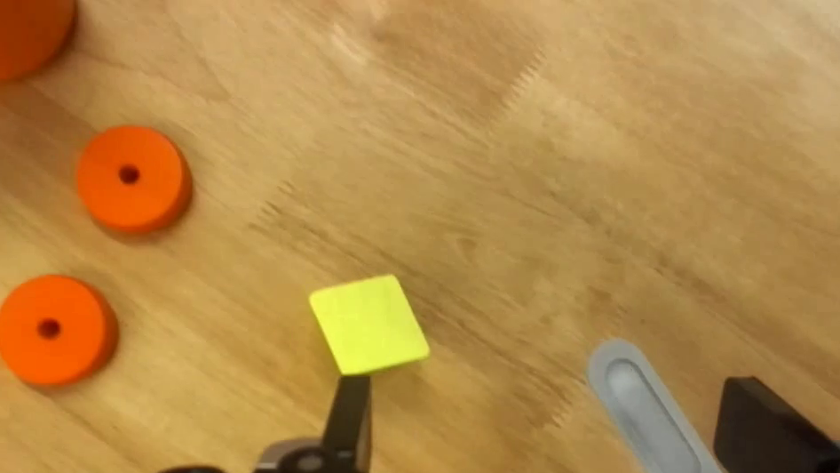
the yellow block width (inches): 1.1
